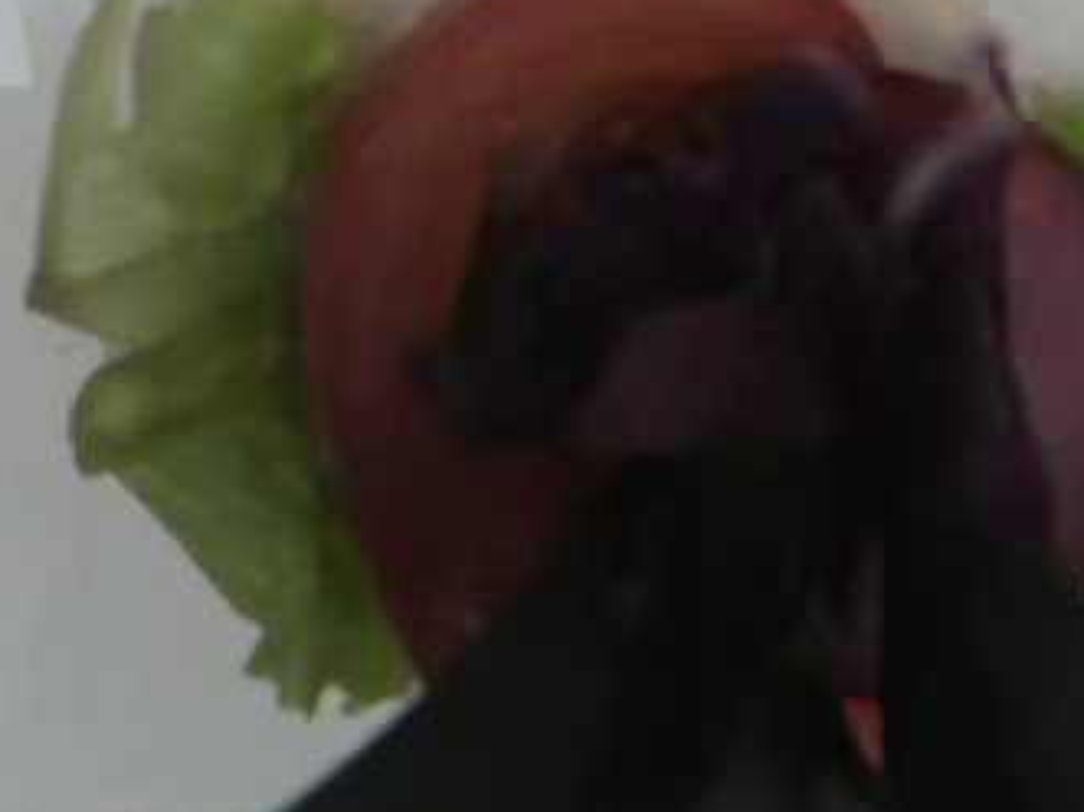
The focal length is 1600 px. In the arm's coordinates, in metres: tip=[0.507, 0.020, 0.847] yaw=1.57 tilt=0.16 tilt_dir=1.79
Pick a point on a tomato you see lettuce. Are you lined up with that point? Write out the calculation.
Tomato you see lettuce: pixel (194, 358)
Where the gripper would land: (796, 572)
Offset right in the image ≈ -0.047 m
Offset up in the image ≈ 0.008 m
Image right, in the arm's axes = (cos(yaw), sin(yaw)) = (cos(1.57), sin(1.57)) = (0.001, 1.000)
Image up, in the arm's axes = (-sin(yaw), cos(yaw)) = (-1.000, 0.001)
Move = offset right × image right + offset up × image up = -0.047 × (0.001, 1.000) + 0.008 × (-1.000, 0.001) = (-0.008, -0.047) m
New position = tip + move = (0.507, 0.020) + (-0.008, -0.047) = (0.499, -0.027) m
Length of the move = √((-0.008)² + (-0.047)²) = 0.048 m
Lined up (within 0.02 m)? 0.048 ≥ 0.02, so no
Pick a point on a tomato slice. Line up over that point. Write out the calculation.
Tomato slice: pixel (397, 263)
Where the gripper would land: (796, 572)
Offset right in the image ≈ -0.030 m
Offset up in the image ≈ 0.018 m
Image right, in the arm's axes = (cos(yaw), sin(yaw)) = (cos(1.57), sin(1.57)) = (0.001, 1.000)
Image up, in the arm's axes = (-sin(yaw), cos(yaw)) = (-1.000, 0.001)
Move = offset right × image right + offset up × image up = -0.030 × (0.001, 1.000) + 0.018 × (-1.000, 0.001) = (-0.018, -0.030) m
New position = tip + move = (0.507, 0.020) + (-0.018, -0.030) = (0.489, -0.010) m
Length of the move = √((-0.018)² + (-0.030)²) = 0.035 m
Already lined up (within 0.02 m)? 0.035 ≥ 0.02, so no
